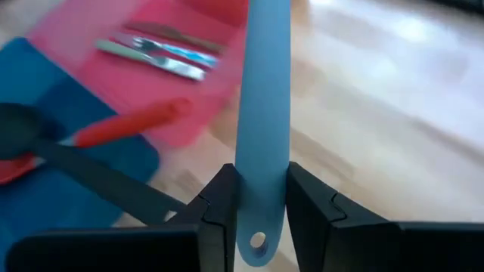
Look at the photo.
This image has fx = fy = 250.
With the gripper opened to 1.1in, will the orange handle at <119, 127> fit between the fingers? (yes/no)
Yes
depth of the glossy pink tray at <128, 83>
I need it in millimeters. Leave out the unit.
323
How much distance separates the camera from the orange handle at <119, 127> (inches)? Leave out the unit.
7.7
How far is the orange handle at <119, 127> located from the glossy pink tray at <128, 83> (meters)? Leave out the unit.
0.150
